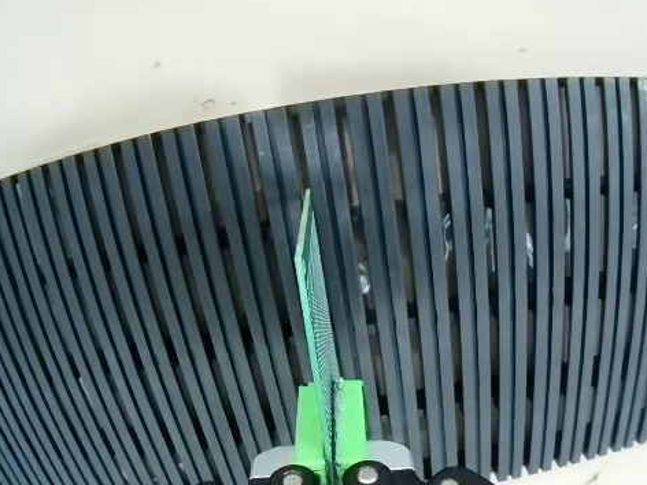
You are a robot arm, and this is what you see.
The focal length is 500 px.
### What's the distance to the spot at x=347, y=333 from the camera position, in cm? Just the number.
18.4

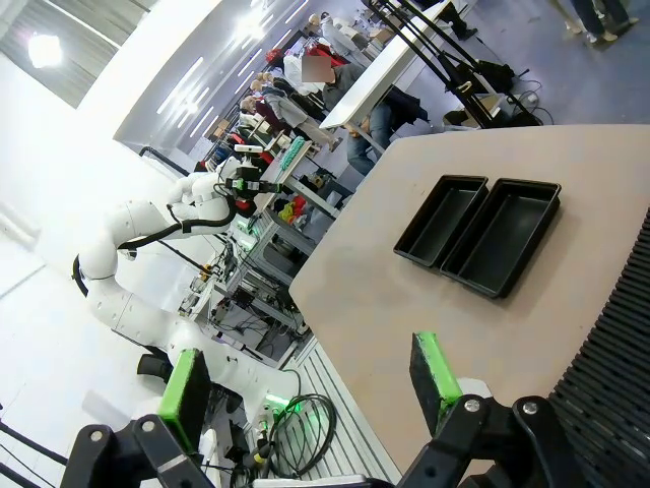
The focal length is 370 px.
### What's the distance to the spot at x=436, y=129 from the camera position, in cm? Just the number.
301.1

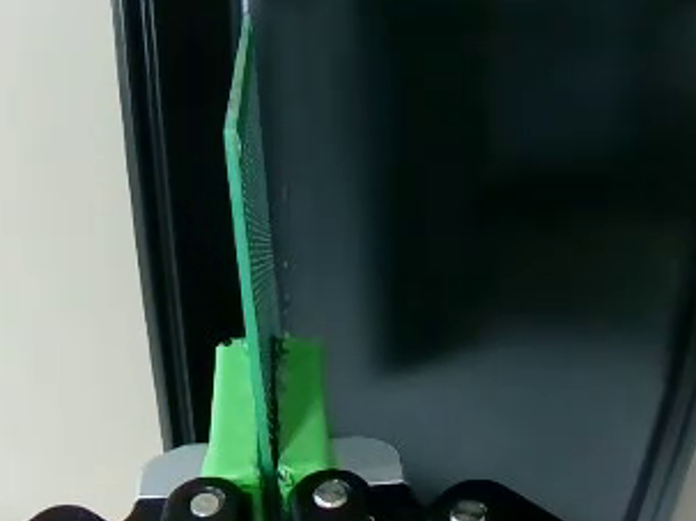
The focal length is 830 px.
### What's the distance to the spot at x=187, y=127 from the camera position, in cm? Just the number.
18.9

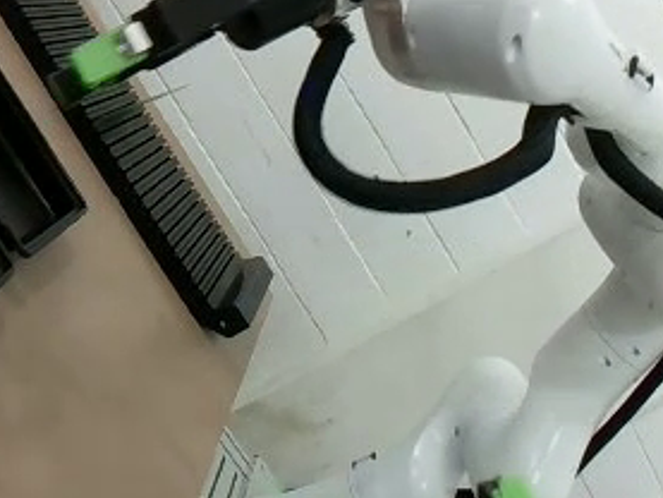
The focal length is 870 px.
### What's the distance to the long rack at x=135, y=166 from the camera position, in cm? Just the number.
88.6

